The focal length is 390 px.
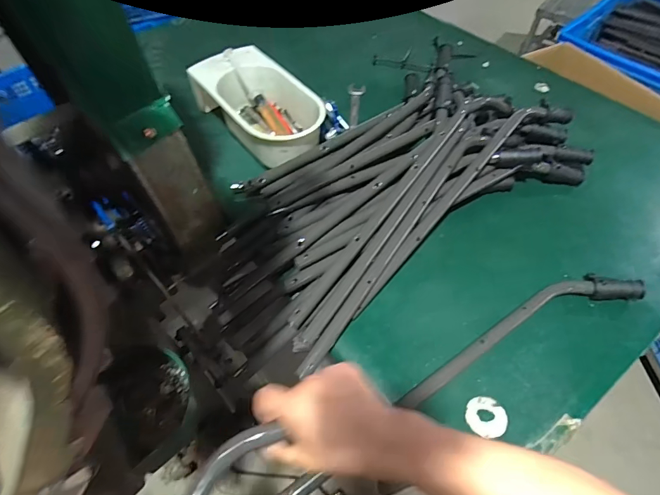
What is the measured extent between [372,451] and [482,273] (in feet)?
1.174

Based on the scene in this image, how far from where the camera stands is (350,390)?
0.338 metres

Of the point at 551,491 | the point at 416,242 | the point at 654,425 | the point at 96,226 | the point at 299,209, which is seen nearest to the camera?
the point at 551,491

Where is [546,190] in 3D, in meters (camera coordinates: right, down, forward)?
(0.379, -0.099, 0.687)

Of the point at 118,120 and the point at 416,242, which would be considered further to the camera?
the point at 416,242

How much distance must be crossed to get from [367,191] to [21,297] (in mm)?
527

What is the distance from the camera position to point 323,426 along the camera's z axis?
0.318m

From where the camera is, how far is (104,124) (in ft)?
1.446

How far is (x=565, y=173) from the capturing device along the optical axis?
66.4 centimetres

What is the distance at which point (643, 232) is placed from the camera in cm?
61.7

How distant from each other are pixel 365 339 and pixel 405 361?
5.9cm

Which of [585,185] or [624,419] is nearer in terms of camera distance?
[585,185]

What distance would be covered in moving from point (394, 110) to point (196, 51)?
1.942ft

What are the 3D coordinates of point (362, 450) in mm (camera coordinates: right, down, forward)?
(26, 159, 308)

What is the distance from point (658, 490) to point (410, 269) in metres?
1.344

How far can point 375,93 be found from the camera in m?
0.900

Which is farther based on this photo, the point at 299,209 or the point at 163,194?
the point at 299,209

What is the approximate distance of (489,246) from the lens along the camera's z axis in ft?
2.030

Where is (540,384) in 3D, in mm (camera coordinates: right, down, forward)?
(262, 170, 489)

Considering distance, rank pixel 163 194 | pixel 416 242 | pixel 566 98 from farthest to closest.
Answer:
pixel 566 98 > pixel 416 242 > pixel 163 194

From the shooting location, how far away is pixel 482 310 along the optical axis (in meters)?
0.541

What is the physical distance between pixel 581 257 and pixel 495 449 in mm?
418

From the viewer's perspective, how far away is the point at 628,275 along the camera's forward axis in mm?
570
